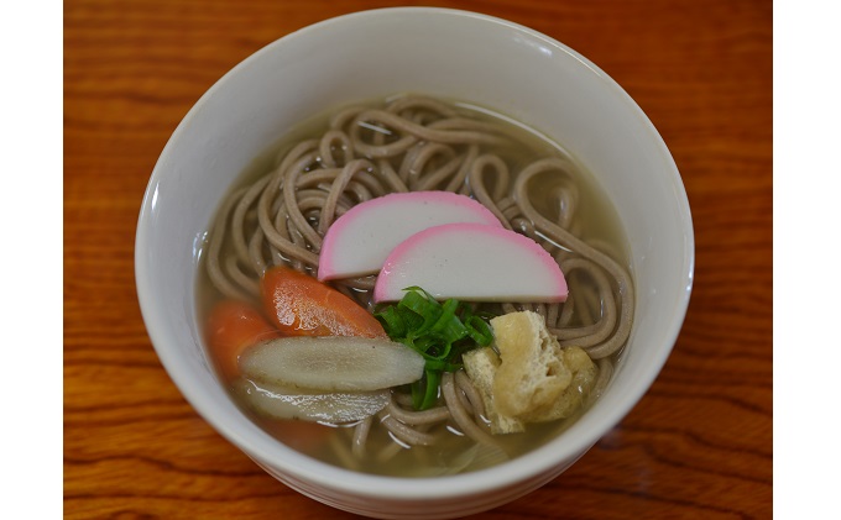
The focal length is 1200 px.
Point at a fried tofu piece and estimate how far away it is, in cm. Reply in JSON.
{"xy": [528, 373], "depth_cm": 32.4}
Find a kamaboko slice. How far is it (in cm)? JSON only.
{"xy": [390, 229], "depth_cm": 35.9}
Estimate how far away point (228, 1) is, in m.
0.436
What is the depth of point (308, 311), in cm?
35.0
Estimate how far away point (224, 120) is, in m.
0.355
